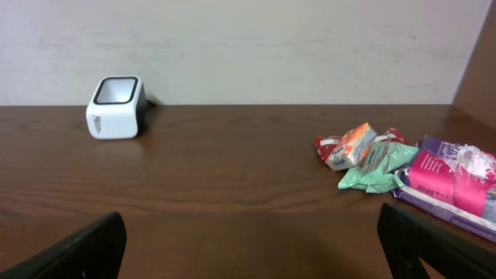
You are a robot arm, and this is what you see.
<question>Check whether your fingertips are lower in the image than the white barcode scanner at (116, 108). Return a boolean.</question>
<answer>True.</answer>
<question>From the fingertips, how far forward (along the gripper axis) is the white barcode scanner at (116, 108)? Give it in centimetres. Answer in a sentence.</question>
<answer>The approach-axis offset between the TCP and the white barcode scanner at (116, 108) is 35.3 cm.</answer>
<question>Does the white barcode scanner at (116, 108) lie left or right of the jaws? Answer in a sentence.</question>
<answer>The white barcode scanner at (116, 108) is positioned to the gripper's left.</answer>
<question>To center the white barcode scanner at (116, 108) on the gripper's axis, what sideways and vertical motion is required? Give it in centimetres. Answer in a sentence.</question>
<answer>Aligning the claw with the white barcode scanner at (116, 108) in the tool frame takes 23.2 cm left and 6.6 cm down.</answer>
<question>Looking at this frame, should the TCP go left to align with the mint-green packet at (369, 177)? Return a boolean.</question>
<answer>False</answer>
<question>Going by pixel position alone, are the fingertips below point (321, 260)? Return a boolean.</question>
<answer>False.</answer>
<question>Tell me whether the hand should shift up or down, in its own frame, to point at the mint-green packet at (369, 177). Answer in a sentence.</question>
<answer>In gripper coordinates, the vertical direction toward the mint-green packet at (369, 177) is down.</answer>
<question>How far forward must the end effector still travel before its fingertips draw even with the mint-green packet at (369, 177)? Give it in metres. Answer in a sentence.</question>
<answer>In the gripper's forward direction, the gap from the tips to the mint-green packet at (369, 177) measures 0.214 m.</answer>
